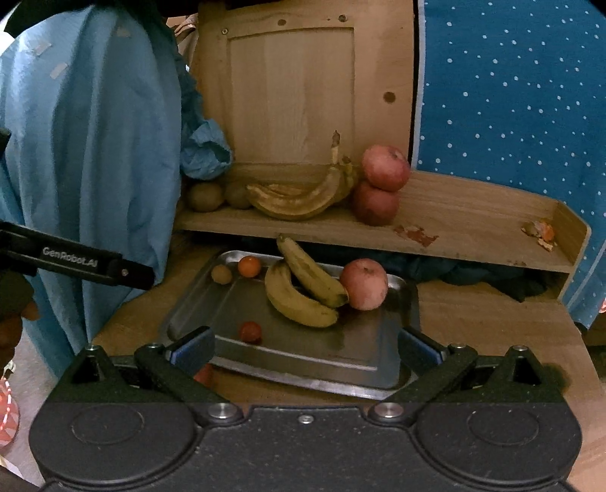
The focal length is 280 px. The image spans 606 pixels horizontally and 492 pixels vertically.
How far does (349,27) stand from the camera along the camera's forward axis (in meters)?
0.299

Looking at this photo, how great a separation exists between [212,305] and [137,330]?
0.358 ft

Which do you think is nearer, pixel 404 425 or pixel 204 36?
pixel 404 425

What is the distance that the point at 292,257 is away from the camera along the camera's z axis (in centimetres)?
36.4

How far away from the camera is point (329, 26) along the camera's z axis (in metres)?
0.305

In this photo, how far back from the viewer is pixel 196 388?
64 mm

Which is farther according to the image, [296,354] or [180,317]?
[180,317]

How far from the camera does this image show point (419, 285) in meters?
0.386

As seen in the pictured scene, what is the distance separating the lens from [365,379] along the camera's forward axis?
0.267 meters

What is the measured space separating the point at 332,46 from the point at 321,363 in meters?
0.425

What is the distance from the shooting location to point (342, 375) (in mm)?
272

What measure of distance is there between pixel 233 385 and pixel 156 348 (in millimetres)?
203

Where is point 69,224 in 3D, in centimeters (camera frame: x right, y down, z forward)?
(-29.3, -4.4, 25.4)

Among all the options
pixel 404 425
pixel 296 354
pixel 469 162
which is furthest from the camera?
pixel 469 162

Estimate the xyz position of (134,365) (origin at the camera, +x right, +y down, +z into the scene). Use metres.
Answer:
(-0.056, 0.034, 0.075)

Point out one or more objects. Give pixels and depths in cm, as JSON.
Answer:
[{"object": "wooden shelf", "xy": [455, 235], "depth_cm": 37.2}, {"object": "kiwi", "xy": [222, 273], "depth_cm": 37.8}, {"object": "small red tomato", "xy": [250, 332], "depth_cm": 30.1}, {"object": "metal tray", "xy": [303, 360], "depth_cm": 28.9}, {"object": "dotted blue fabric", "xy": [511, 95], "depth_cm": 28.0}, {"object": "red apple", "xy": [364, 284], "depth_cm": 32.3}]

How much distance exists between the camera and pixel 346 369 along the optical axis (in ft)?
0.914

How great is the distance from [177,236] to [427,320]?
0.405 m
